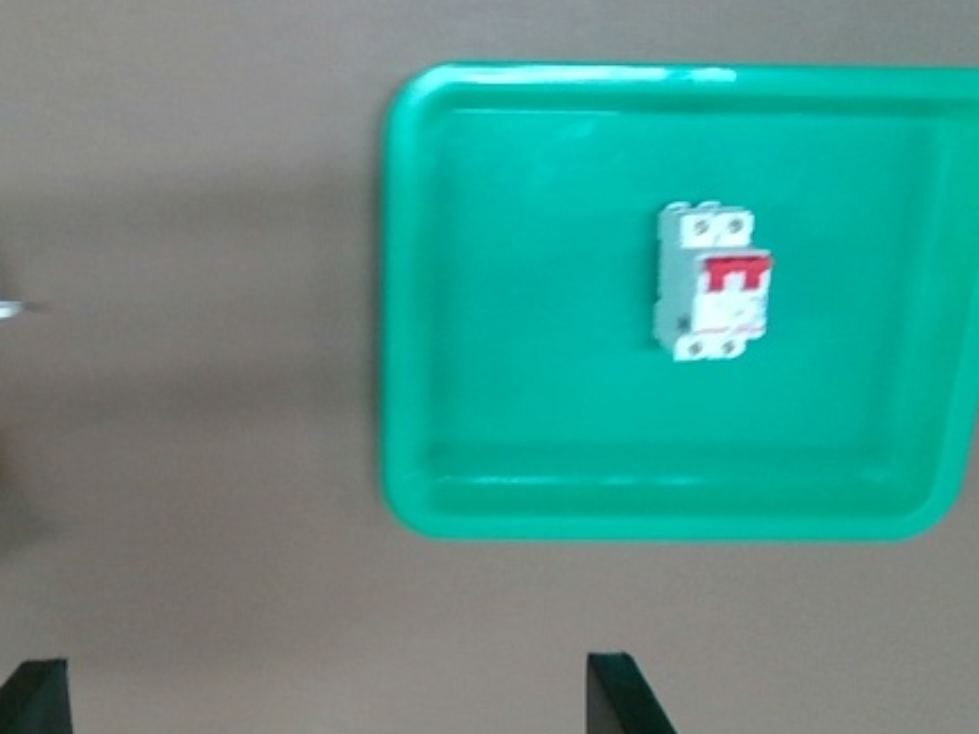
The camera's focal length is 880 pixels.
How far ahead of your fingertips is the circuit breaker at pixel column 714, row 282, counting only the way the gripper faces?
0.269 meters
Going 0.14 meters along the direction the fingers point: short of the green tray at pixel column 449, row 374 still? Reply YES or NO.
YES
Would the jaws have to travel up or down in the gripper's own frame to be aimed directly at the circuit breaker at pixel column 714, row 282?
Up
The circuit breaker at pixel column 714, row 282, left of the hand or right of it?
Right
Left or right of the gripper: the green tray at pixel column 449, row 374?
Right
